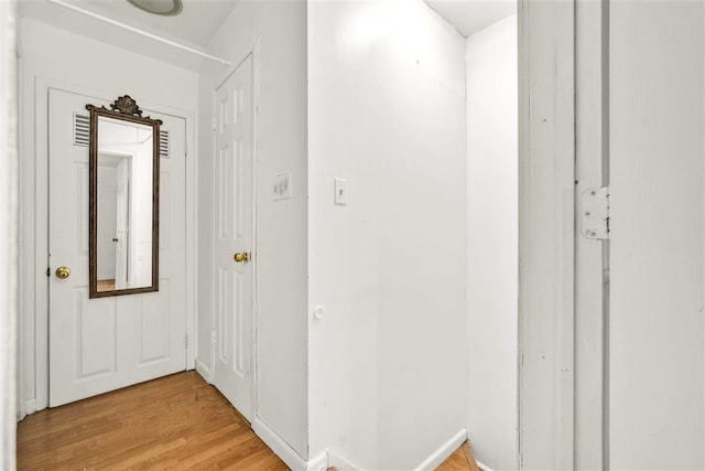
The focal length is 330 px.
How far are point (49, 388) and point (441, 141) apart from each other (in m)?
2.96

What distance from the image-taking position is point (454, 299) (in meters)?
2.20

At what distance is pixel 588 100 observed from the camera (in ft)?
1.75

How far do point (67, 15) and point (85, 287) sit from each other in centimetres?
172

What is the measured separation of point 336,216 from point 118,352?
1.99 metres

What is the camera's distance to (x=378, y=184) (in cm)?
171

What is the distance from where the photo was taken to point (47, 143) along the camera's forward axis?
2072mm

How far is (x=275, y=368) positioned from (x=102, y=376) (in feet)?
4.88

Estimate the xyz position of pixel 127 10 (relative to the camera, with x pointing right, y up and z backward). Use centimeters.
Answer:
(-145, 144, -209)

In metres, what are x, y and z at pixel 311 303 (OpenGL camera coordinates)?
(-0.18, -0.30, -1.44)

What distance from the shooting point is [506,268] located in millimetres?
2086

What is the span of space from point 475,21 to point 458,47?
0.57 feet

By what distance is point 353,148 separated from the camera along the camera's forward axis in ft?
5.27

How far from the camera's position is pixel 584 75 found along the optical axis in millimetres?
536

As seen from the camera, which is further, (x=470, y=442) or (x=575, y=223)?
(x=470, y=442)

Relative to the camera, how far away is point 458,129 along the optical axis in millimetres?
2254

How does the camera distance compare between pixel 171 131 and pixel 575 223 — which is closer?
pixel 575 223

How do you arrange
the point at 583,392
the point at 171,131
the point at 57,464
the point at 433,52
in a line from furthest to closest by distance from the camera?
1. the point at 171,131
2. the point at 433,52
3. the point at 57,464
4. the point at 583,392

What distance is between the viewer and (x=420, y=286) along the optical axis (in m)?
1.95

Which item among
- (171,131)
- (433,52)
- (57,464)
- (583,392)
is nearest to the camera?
(583,392)

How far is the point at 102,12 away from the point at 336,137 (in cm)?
191

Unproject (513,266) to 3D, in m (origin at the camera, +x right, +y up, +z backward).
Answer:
(1.02, -0.19, -2.06)

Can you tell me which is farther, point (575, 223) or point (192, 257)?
point (192, 257)
